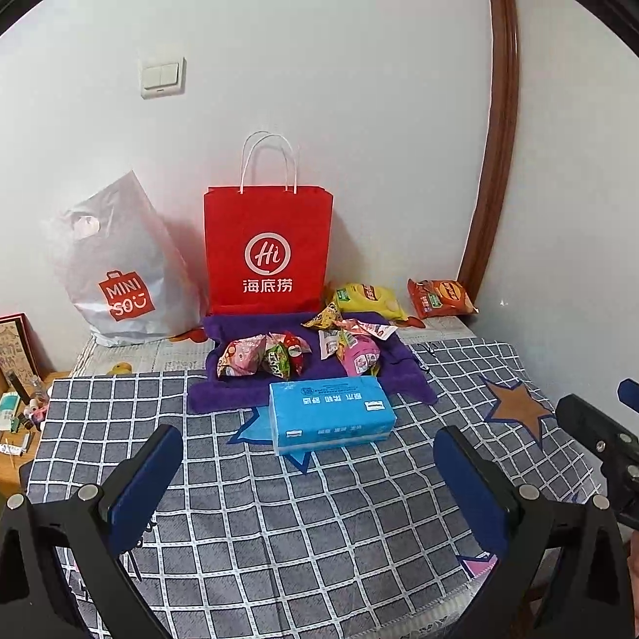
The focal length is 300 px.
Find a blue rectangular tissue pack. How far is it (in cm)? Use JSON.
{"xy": [331, 416], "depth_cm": 36.5}
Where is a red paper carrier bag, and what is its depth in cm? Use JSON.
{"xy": [269, 251], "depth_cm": 53.6}
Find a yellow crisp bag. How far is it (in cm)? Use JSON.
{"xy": [370, 300], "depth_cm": 66.8}
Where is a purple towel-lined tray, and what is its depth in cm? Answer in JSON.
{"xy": [235, 398], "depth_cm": 41.3}
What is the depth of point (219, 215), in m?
0.473
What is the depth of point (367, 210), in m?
0.642
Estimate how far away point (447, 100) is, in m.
0.493
